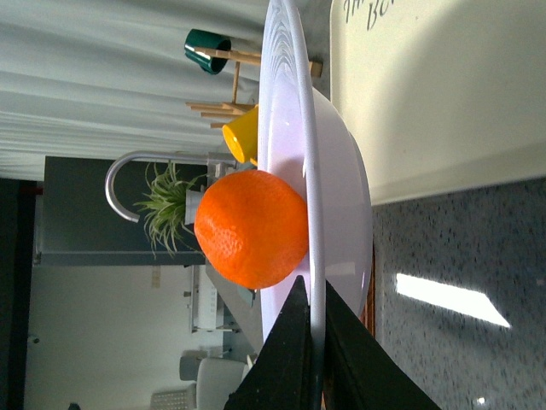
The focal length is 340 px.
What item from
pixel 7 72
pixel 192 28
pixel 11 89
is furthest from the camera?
pixel 11 89

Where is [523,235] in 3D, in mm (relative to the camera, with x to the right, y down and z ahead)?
(133, 14, 180)

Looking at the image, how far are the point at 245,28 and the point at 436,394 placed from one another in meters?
0.65

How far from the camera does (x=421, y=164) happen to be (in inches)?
10.01

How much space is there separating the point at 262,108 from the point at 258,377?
0.632 ft

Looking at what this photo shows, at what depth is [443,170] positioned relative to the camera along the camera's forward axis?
0.23 metres

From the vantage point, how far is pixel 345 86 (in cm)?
38.1

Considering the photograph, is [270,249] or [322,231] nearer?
[322,231]

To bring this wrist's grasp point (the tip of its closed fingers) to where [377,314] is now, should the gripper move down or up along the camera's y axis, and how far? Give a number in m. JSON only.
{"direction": "down", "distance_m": 0.075}

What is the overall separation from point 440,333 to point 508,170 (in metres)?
0.12

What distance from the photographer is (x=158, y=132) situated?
1.30 m

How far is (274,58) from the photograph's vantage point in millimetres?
191

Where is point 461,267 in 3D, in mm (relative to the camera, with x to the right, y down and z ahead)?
(123, 38, 220)

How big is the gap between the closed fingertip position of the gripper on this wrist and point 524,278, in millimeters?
149

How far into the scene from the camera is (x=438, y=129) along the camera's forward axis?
23.8 cm

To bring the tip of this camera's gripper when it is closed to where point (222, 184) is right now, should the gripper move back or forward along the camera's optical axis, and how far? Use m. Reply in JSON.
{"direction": "forward", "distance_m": 0.062}

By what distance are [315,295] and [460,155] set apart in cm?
18.6

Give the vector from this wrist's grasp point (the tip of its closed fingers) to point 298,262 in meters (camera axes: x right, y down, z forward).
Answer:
(0.003, 0.002, 0.054)

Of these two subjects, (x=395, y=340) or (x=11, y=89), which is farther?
(x=11, y=89)

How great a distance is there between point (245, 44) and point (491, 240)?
629 millimetres

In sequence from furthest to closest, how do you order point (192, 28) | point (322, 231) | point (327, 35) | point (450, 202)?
point (192, 28) → point (327, 35) → point (450, 202) → point (322, 231)

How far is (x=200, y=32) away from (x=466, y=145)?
58.0cm

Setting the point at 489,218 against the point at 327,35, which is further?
the point at 327,35

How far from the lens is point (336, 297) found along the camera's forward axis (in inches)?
3.46

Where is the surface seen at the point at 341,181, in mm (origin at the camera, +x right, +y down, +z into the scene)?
(23, -10, 117)

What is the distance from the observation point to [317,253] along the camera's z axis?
0.259ft

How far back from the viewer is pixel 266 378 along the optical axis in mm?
63
